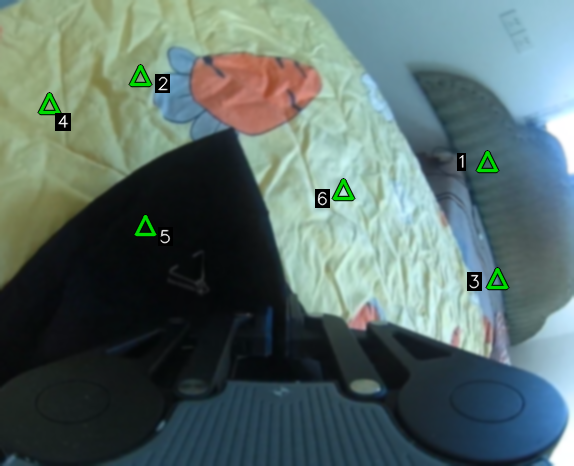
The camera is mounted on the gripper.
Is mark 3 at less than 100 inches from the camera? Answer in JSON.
{"estimate": true}
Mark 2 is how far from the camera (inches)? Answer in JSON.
{"estimate_in": 6.5}
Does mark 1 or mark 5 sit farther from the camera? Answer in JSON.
{"estimate": "mark 1"}
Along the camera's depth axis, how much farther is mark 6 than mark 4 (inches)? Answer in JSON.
{"estimate_in": 7.9}
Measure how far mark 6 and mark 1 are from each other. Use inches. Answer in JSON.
{"estimate_in": 46.3}
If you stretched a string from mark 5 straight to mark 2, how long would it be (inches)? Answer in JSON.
{"estimate_in": 4.4}
